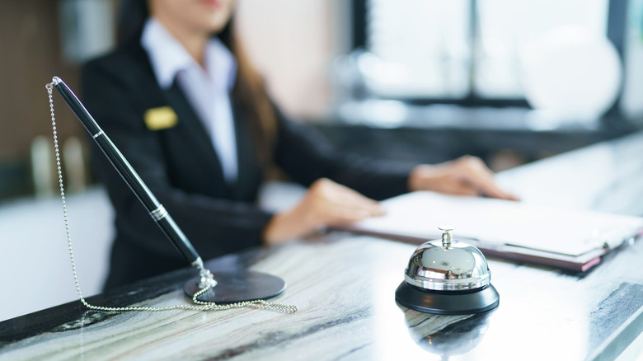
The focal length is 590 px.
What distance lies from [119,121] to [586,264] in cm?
88

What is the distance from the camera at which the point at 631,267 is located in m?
0.70

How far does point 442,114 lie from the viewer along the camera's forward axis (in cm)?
272

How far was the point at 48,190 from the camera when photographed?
2.12 meters

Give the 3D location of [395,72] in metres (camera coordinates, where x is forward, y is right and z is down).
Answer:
(3.19, 0.40, -0.58)

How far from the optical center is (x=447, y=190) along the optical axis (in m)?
1.18

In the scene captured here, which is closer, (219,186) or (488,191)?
(488,191)

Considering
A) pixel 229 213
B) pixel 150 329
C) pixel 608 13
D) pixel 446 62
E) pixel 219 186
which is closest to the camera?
pixel 150 329

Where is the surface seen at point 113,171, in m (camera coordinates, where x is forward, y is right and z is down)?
(1.11, -0.39, -0.02)

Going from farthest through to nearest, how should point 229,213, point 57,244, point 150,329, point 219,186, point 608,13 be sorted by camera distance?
point 608,13 > point 57,244 > point 219,186 > point 229,213 > point 150,329

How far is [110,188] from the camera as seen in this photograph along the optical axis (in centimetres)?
110

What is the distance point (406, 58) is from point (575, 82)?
1208mm

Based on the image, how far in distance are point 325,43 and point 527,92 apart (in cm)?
127

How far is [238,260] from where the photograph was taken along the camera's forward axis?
795 millimetres

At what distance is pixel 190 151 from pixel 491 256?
2.47 ft

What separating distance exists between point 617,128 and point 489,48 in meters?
0.90

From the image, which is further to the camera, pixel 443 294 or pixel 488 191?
pixel 488 191

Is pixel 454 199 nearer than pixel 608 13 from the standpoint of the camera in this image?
Yes

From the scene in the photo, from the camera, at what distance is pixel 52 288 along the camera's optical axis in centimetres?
206

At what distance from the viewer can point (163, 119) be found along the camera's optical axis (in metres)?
1.26

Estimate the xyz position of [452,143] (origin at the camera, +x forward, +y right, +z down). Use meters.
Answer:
(2.35, 0.52, -0.15)

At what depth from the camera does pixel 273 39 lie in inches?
118

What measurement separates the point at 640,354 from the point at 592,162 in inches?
39.7
